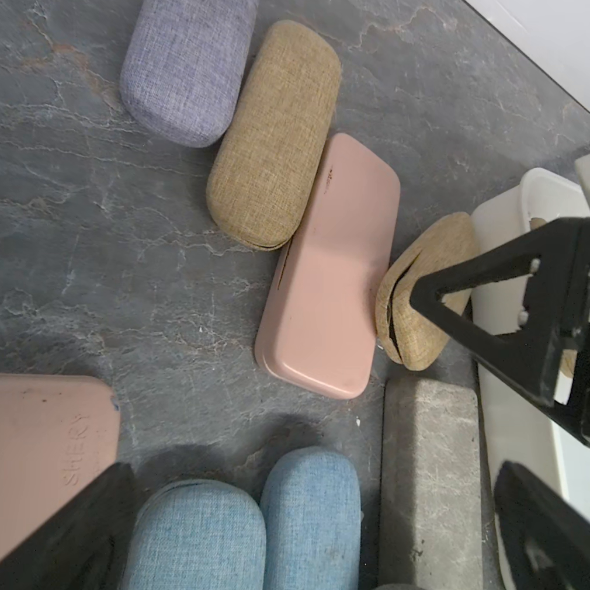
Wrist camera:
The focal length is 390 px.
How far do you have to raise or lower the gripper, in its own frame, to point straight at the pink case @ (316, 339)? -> Move 5 centimetres down.
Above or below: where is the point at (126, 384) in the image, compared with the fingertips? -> In the image, the point at (126, 384) is above the fingertips.
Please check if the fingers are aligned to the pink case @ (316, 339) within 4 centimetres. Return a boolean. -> false
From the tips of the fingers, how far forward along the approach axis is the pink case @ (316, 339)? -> Around 12 centimetres forward.
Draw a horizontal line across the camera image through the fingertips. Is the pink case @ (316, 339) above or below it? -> In the camera image, the pink case @ (316, 339) is above the fingertips.
